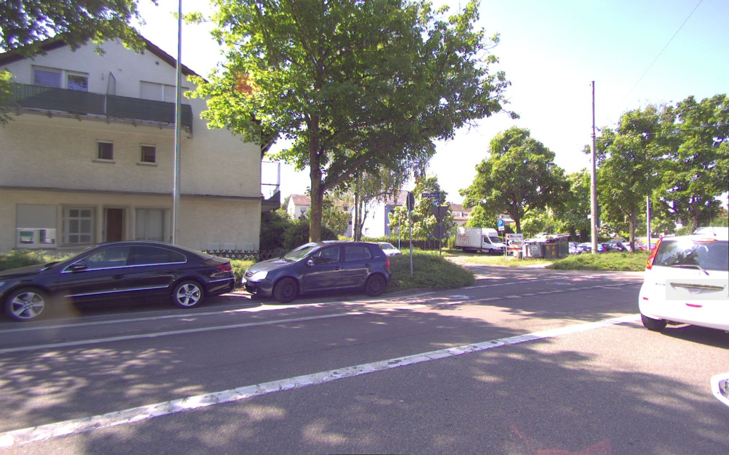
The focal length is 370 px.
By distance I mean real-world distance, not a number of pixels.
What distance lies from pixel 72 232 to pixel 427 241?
37936 millimetres

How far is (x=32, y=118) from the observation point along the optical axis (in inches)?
587

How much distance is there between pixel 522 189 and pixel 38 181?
3086 centimetres

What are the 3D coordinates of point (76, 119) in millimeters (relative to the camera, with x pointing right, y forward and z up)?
(-11724, 15073, 4286)

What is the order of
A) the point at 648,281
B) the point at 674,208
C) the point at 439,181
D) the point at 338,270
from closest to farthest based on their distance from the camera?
1. the point at 648,281
2. the point at 338,270
3. the point at 674,208
4. the point at 439,181

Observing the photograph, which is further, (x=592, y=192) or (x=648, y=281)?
(x=592, y=192)

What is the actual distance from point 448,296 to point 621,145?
67.4ft

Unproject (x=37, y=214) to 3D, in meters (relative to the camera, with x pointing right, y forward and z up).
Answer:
(-13.38, 15.18, 0.62)

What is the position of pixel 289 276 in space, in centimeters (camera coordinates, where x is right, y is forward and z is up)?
(-194, 934, -112)

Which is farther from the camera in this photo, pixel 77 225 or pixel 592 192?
pixel 592 192

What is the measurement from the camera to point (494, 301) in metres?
8.66

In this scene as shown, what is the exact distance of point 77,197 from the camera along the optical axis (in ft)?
51.2

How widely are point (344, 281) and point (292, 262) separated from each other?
62.4 inches

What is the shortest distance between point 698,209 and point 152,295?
37653 millimetres

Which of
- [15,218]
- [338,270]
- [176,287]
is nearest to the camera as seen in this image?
[176,287]

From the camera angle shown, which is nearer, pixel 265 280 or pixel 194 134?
pixel 265 280

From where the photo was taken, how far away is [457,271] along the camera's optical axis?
13.5 m

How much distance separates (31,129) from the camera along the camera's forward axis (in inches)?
593

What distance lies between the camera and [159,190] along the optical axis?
1571 cm

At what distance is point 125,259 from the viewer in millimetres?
7820

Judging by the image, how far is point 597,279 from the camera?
13.4 m

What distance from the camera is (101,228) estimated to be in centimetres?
1603

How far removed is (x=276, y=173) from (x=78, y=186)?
844 centimetres
